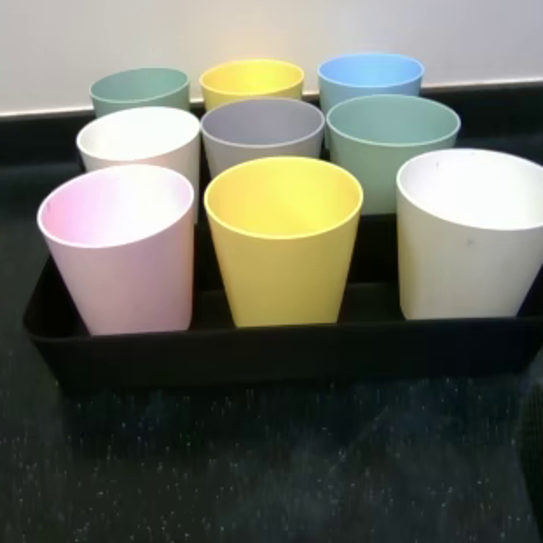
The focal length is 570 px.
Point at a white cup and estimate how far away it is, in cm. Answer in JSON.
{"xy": [482, 199], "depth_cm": 28.6}
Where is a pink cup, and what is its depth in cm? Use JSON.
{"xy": [117, 213], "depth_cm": 30.7}
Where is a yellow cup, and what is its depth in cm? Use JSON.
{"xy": [285, 201], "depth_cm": 29.9}
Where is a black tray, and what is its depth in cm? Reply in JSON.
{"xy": [378, 344], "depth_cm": 26.6}
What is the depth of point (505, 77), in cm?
47.5
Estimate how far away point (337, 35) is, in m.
0.46
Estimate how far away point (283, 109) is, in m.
0.36
